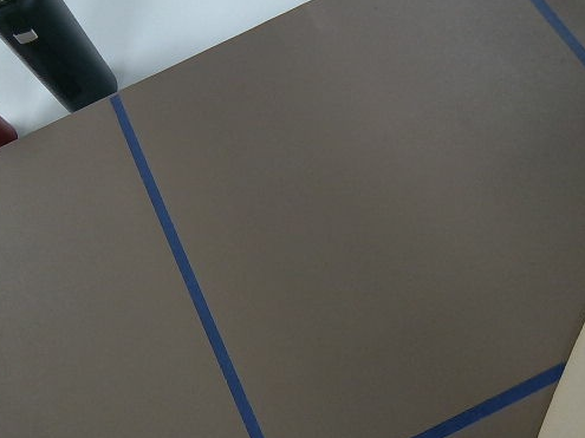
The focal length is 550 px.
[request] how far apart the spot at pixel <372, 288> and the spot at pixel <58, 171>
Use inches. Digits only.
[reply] 12.2
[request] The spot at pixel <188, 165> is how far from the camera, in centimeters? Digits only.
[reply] 50.4
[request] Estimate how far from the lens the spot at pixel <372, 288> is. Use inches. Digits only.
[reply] 17.9
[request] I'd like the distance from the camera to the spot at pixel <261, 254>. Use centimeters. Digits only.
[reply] 47.1
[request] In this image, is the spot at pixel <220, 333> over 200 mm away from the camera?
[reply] Yes.
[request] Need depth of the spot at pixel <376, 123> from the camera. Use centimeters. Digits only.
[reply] 50.2
